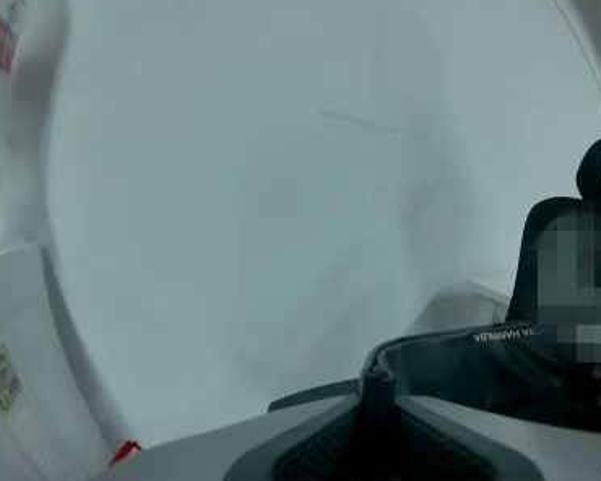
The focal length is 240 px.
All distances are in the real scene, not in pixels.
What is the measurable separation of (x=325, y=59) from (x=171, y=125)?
0.291m

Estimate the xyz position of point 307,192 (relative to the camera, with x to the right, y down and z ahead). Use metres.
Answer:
(0.012, -0.088, 0.457)

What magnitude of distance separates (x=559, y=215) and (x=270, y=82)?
0.566m

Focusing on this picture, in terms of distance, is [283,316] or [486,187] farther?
[486,187]

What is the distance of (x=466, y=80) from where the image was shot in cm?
51.0

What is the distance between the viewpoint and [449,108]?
0.510 meters

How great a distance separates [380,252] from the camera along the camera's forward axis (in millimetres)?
519

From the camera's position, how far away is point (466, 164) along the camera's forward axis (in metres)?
0.557

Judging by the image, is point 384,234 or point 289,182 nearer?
point 289,182

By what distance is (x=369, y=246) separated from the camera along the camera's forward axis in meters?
0.509

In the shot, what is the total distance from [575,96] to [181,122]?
1.779 m

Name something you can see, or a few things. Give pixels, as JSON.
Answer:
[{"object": "dark band", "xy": [377, 400]}]

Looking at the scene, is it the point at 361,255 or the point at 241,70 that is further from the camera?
the point at 361,255

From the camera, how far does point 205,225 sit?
418 millimetres

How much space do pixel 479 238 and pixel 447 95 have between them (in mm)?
431

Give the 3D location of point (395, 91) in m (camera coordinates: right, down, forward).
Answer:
(0.184, -0.328, 0.467)

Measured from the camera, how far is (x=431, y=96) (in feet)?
1.608

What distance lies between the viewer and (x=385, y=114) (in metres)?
0.472
